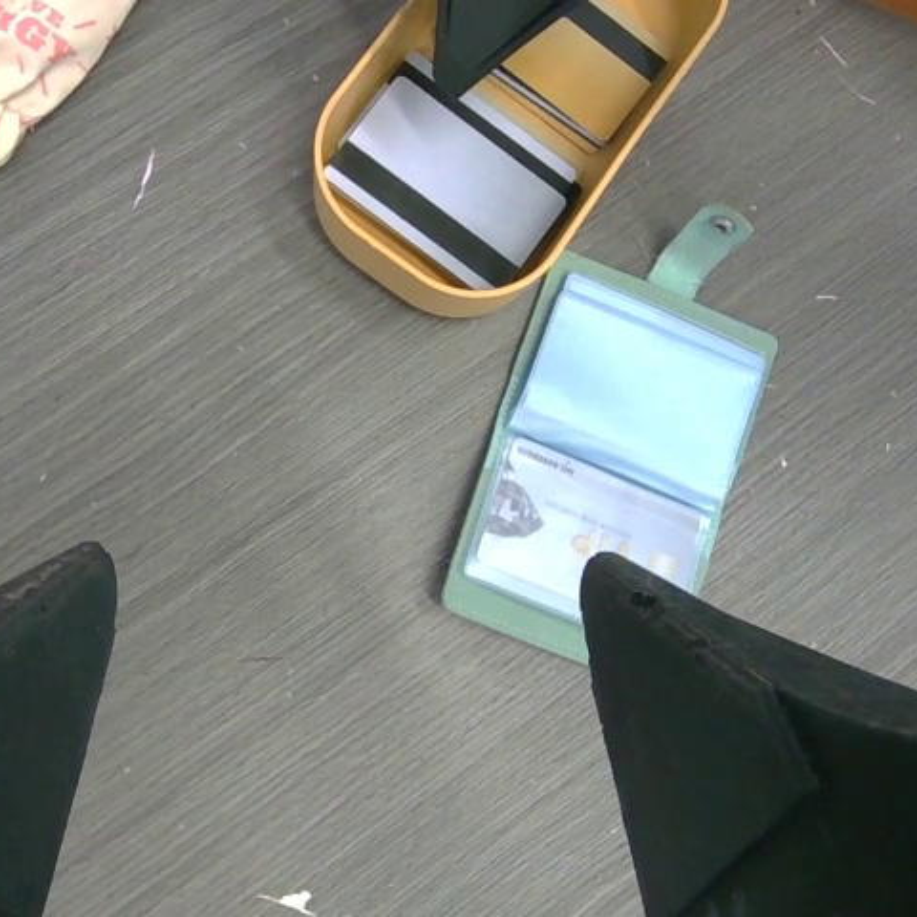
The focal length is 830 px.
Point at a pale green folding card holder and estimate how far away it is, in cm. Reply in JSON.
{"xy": [694, 352], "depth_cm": 34.2}
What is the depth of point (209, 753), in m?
0.320
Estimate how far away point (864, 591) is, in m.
0.351
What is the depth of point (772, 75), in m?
0.365
